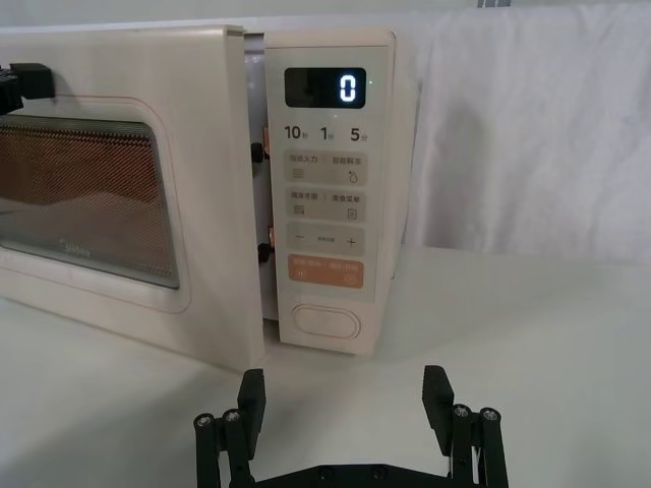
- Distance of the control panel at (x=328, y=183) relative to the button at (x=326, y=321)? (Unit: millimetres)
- About 114 millimetres.
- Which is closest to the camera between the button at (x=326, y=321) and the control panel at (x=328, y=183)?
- The closer one is the control panel.
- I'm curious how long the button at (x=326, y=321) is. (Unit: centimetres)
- That's around 5.5 centimetres.
